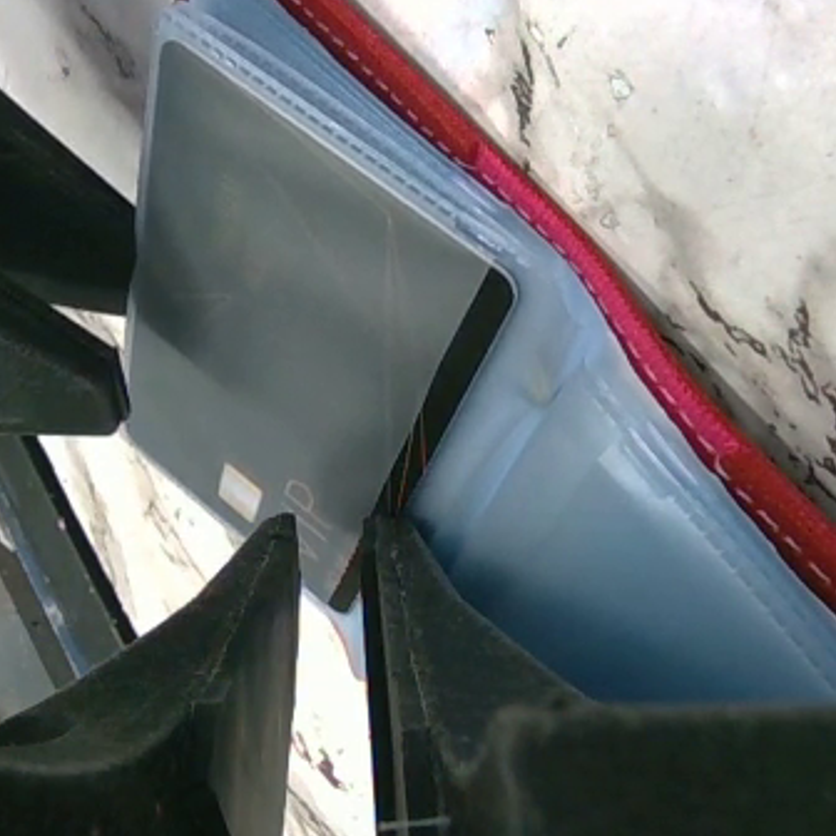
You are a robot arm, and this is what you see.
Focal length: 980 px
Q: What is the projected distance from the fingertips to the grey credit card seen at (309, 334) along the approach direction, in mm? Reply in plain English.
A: 14 millimetres.
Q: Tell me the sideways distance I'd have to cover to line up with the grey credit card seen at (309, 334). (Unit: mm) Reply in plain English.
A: Estimate: 3 millimetres left.
